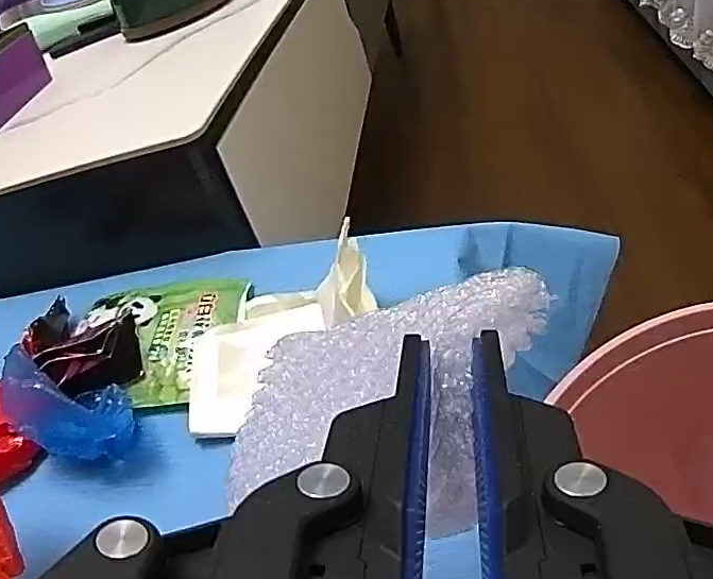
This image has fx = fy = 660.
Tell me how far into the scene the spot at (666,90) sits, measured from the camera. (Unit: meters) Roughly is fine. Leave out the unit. 1.04
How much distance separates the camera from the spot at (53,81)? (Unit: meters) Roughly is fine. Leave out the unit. 0.66
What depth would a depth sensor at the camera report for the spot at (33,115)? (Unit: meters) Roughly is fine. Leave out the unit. 0.57
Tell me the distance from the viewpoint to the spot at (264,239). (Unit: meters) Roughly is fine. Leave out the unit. 0.48
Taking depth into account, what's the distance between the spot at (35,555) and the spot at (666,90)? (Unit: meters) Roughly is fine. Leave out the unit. 1.15
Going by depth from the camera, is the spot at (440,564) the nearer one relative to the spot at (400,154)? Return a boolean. True
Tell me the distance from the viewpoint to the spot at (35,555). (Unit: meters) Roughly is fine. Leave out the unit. 0.31
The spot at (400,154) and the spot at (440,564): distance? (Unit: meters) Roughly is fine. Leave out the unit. 0.95
